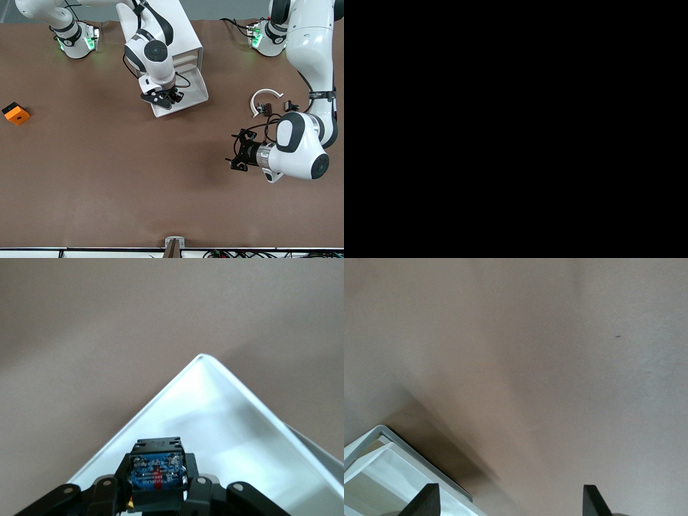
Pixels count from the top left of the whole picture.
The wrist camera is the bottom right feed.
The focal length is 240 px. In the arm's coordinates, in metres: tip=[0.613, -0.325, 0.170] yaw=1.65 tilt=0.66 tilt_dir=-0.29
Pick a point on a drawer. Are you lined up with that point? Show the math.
Drawer: at (380, 472)
Where the gripper would land, going straight down: (555, 366)
Error right in the image: about -0.325 m
Error up in the image: about -0.250 m
Image right, in the arm's axes = (cos(yaw), sin(yaw)) = (cos(1.65), sin(1.65)) = (-0.079, 0.997)
Image up, in the arm's axes = (-sin(yaw), cos(yaw)) = (-0.997, -0.079)
Move = error right * image right + error up * image up = -0.325 * (-0.079, 0.997) + (-0.250) * (-0.997, -0.079) = (0.275, -0.304) m
New position = tip + move = (0.613, -0.325) + (0.275, -0.304) = (0.888, -0.629) m
Length of the move = sqrt(0.275^2 + (-0.304)^2) = 0.410 m
Lined up (within 0.02 m)? 0.410 >= 0.02, so no
